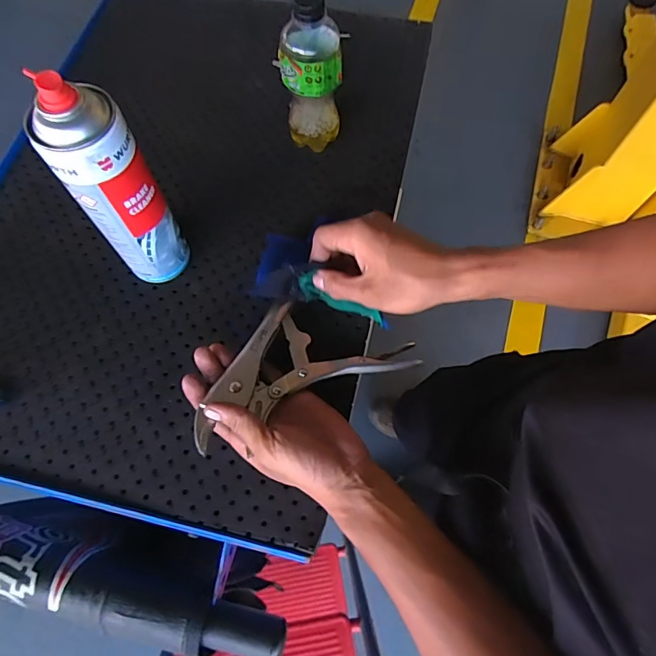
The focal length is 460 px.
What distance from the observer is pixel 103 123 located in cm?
33.6

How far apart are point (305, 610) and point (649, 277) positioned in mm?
783

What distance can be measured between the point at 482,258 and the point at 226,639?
0.40 metres

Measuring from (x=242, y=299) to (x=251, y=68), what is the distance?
1.085 feet

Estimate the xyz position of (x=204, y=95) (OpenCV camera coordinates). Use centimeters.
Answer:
(-15.7, -29.5, 58.3)

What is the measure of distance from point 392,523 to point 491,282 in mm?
212

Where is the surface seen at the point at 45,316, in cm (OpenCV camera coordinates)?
(-29.7, -1.2, 48.4)

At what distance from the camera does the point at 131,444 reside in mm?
437

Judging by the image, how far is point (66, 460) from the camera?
1.421 feet

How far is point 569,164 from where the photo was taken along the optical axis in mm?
1721

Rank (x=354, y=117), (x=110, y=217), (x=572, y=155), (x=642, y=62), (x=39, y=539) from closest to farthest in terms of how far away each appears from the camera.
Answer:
(x=110, y=217) < (x=39, y=539) < (x=354, y=117) < (x=642, y=62) < (x=572, y=155)

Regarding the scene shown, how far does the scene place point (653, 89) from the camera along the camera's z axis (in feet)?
4.82

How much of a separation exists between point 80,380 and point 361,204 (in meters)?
0.35

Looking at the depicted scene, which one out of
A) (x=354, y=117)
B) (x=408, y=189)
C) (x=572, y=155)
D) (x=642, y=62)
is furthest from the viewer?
(x=408, y=189)

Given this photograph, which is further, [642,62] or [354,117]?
[642,62]

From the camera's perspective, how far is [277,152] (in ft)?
1.86

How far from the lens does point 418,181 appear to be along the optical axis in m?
2.30

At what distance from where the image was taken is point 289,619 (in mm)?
818

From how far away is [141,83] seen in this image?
56.2cm

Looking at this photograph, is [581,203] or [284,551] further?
[581,203]

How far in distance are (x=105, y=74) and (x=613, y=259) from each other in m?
0.58

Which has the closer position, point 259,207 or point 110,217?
point 110,217

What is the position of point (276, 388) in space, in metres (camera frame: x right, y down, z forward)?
(-0.047, 0.056, 0.424)
